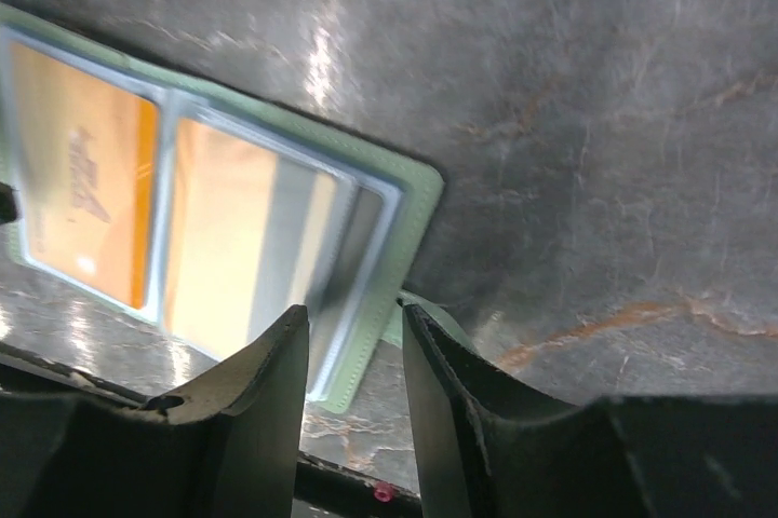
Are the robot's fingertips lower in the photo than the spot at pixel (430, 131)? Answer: Yes.
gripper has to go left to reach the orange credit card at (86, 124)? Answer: Yes.
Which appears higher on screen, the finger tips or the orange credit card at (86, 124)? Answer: The orange credit card at (86, 124).
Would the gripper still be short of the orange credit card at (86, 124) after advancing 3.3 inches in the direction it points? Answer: No.
